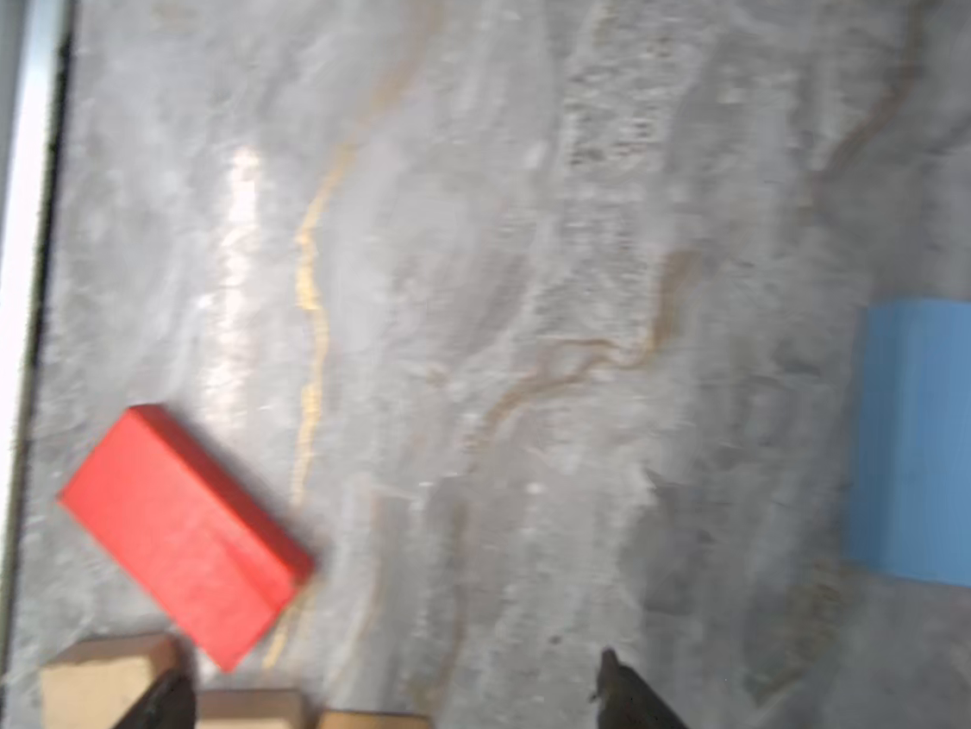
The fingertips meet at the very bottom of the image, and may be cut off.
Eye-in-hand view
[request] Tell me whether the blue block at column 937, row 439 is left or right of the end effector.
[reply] Right
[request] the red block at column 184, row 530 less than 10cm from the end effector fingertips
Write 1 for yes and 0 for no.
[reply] 1
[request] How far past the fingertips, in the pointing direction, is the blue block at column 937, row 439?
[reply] 5.1cm
